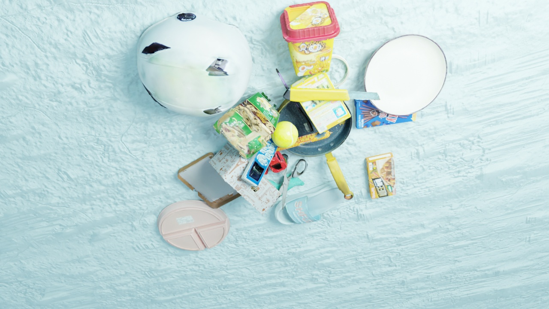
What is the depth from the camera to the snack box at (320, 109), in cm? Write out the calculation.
Edges: (305, 77), (334, 126)
Real span parallel to the image plane ≈ 13.4 cm
Span in the image = √((334 − 305)² + (126 − 77)²) = 57 px
Focal length ≈ 390 px
Depth = focal length × real span ÷ span in the image = 390 × 13.4 ÷ 57 = 91.7 cm
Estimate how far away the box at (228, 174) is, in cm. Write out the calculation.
Edges: (201, 157), (262, 213)
Real span parallel to the image plane ≈ 23.1 cm
Span in the image = √((262 − 201)² + (213 − 157)²) = 83 px
Depth = focal length × real span ÷ span in the image = 390 × 23.1 ÷ 83 = 108.5 cm
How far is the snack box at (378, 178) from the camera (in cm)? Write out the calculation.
Edges: (379, 155), (383, 196)
Real span parallel to the image plane ≈ 12.3 cm
Span in the image = √((383 − 379)² + (196 − 155)²) = 41 px
Depth = focal length × real span ÷ span in the image = 390 × 12.3 ÷ 41 = 117.0 cm
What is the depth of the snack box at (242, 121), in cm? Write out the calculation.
Edges: (229, 142), (274, 107)
Real span parallel to the image plane ≈ 13.7 cm
Span in the image = √((274 − 229)² + (142 − 107)²) = 57 px
Depth = focal length × real span ÷ span in the image = 390 × 13.7 ÷ 57 = 93.7 cm
